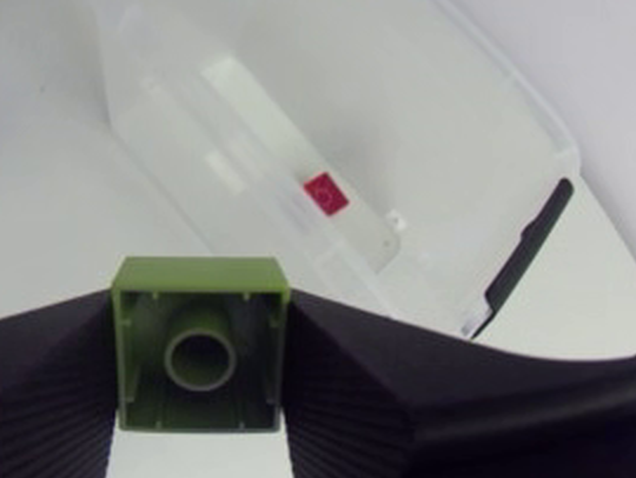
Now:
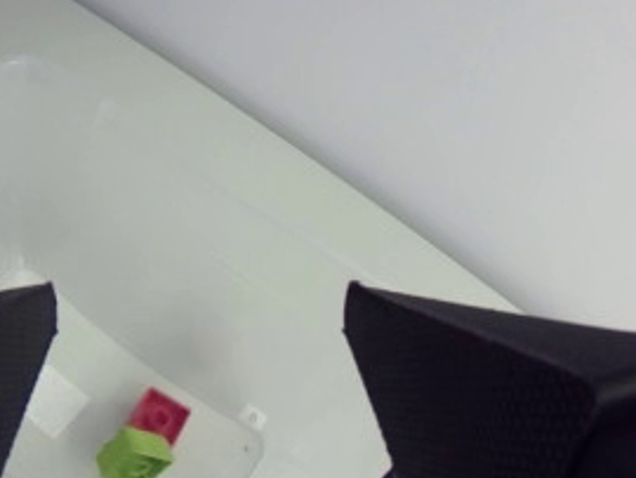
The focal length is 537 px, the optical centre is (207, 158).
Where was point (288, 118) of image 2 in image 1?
[458, 0]
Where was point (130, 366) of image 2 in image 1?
[309, 151]
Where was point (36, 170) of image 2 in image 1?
out of view
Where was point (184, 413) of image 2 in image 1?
[344, 200]
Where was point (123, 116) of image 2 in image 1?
out of view
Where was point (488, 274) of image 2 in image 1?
[594, 182]
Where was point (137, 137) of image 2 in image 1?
out of view
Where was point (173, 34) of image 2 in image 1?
out of view
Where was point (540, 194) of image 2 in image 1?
out of view
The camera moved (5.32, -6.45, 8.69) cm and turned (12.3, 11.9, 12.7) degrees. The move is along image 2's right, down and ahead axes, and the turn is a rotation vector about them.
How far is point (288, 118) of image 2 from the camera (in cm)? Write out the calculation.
In image 1: (458, 0)
Lens distortion: too large to triangulate
Depth by eye ≈ 57.0 cm
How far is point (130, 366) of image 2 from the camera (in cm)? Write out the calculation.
In image 1: (309, 151)
Lens distortion: too large to triangulate
Depth by eye ≈ 35.9 cm
